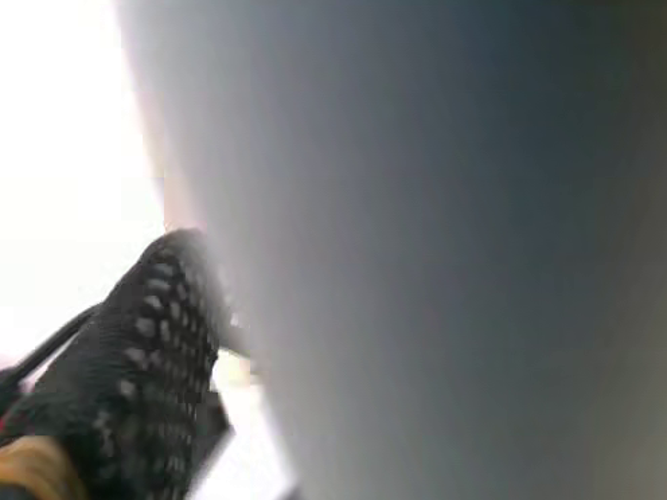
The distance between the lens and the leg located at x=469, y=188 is 4.1 centimetres.
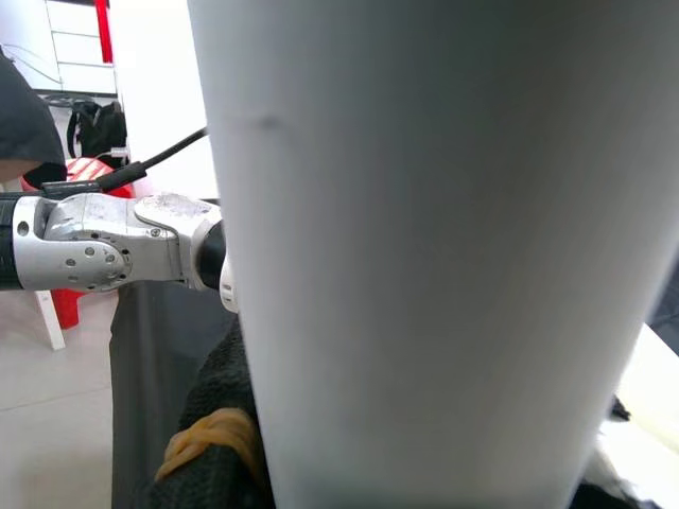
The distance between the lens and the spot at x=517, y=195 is 4.4 centimetres.
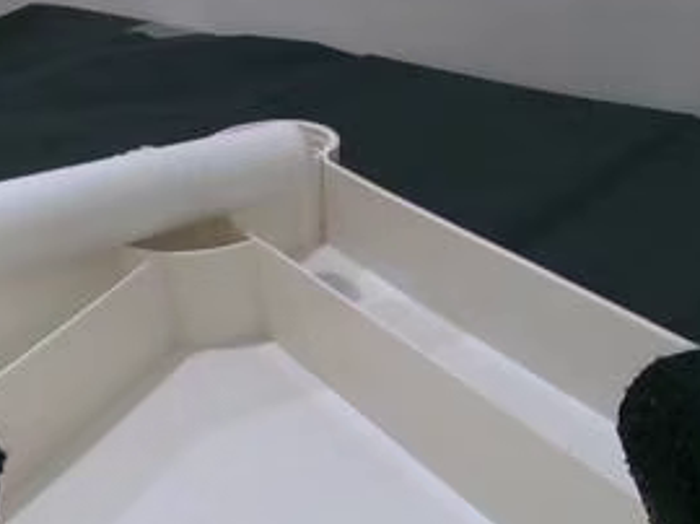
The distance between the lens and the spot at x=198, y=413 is 30.3 centimetres.
